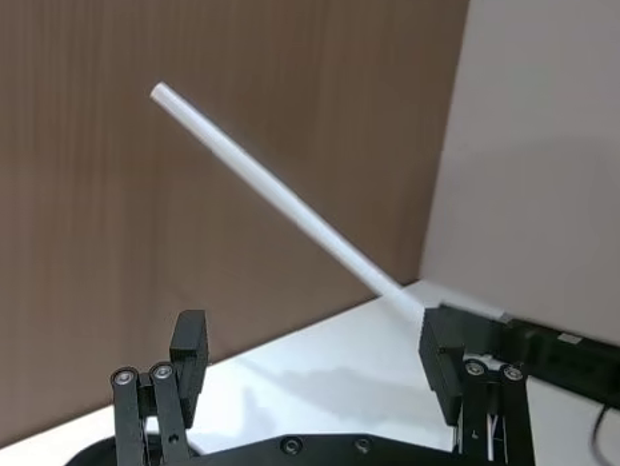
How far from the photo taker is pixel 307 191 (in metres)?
0.542

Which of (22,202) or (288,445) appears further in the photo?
(22,202)

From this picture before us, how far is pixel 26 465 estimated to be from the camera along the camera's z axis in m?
0.359

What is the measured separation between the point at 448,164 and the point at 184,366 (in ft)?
1.940

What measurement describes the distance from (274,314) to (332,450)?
0.440 metres

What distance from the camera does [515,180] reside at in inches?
25.10

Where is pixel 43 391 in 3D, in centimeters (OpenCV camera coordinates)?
(-20.2, 12.0, 39.3)

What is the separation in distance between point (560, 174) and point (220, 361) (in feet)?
1.406

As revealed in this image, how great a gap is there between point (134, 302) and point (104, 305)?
0.085 ft

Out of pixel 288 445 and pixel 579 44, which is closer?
pixel 288 445

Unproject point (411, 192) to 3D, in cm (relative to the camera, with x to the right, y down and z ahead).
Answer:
(13.3, -5.3, 69.1)

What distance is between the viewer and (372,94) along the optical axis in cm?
56.2

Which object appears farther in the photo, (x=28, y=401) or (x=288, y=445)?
(x=28, y=401)

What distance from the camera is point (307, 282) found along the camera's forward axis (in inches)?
23.24

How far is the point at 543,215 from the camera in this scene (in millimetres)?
621

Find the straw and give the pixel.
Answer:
[284, 195]

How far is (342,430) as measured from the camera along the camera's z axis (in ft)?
1.389

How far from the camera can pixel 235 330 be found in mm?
528
